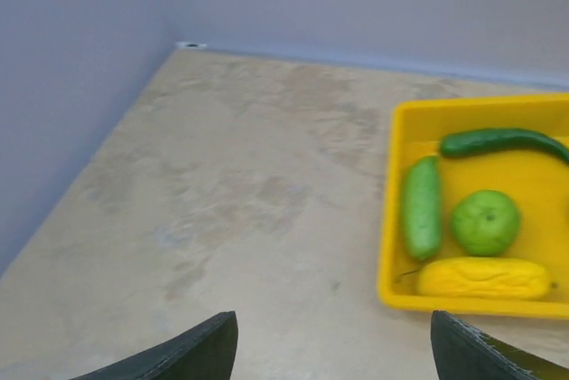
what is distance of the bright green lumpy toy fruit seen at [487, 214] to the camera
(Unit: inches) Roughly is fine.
Around 15 in.
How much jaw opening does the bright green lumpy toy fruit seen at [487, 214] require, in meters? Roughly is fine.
Around 0.06 m.
